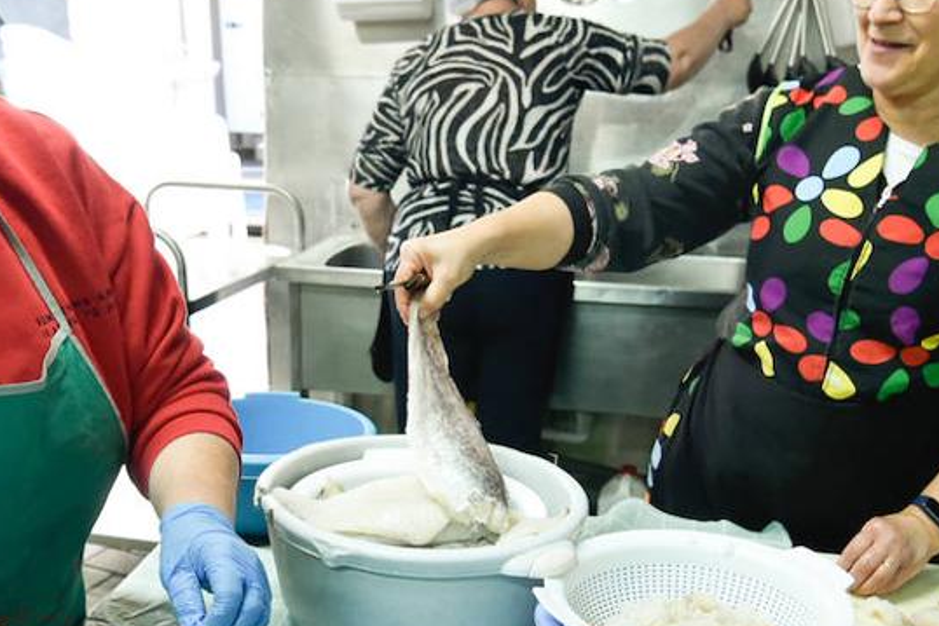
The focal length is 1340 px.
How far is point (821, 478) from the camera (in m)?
1.67
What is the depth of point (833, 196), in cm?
154.7
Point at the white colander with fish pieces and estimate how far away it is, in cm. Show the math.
Position in the image: (714, 574)
Opposite edges: (540, 586), (849, 616)
Size in pixels = √((849 - 540)² + (616 - 586)²) = 310 px
True size ≈ 28.2 cm
Depth = focal length · true size / size in pixels = 1340 · 28.2 / 310 = 121.9 cm
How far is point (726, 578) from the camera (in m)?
1.24
